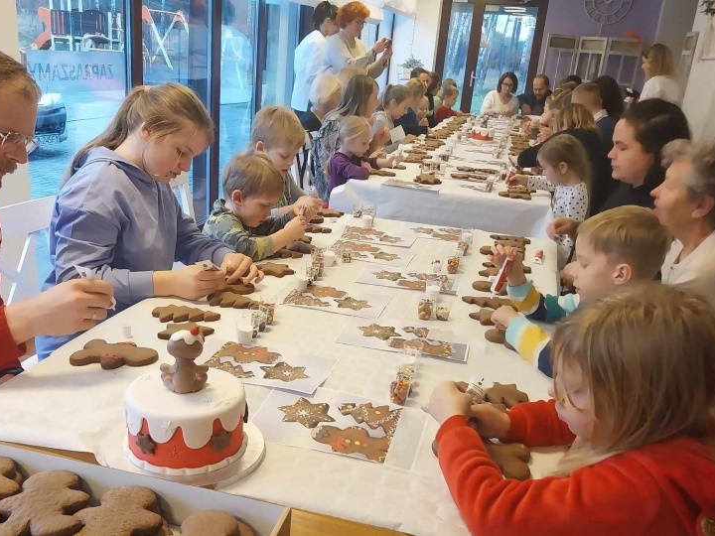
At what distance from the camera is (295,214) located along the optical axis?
2566mm

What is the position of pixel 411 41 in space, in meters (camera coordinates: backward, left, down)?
(-11.29, -0.97, -4.12)

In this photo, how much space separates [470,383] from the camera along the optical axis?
1.23 m

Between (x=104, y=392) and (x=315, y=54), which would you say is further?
(x=315, y=54)

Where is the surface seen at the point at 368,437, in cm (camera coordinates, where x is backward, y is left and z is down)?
(-107, -2, 29)

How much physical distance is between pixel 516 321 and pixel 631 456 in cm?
67

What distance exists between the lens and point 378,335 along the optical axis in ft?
4.96

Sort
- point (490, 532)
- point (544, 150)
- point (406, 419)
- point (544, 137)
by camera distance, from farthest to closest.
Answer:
point (544, 137) → point (544, 150) → point (406, 419) → point (490, 532)

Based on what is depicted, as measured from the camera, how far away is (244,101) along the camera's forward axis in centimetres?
602

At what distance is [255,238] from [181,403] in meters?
1.27

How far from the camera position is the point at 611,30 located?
35.7 feet

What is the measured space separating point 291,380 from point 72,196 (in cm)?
85

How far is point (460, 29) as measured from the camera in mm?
11035

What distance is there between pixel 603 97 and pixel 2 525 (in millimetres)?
5033

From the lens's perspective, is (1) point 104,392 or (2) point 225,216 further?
(2) point 225,216

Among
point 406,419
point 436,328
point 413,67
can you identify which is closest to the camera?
point 406,419

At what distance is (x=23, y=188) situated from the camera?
108 inches

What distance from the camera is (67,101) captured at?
3.81 m

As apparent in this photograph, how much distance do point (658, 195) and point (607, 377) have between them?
118cm

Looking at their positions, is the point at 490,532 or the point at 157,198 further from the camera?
the point at 157,198

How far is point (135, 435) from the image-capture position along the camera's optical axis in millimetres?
921

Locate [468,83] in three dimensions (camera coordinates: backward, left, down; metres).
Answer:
(-11.18, -1.97, -3.29)

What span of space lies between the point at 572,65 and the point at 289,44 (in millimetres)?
5782
